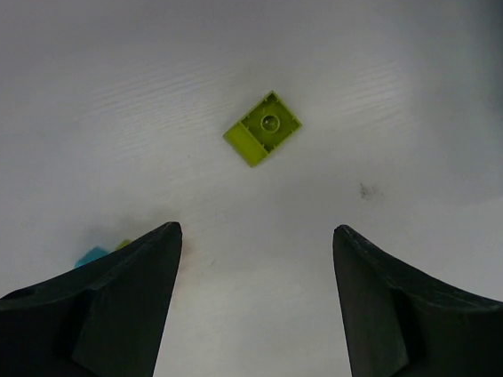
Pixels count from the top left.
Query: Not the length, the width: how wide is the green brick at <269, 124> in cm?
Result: 3.2 cm.
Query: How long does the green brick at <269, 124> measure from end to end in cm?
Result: 4.7 cm.
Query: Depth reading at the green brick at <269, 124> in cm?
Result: 24.9 cm.
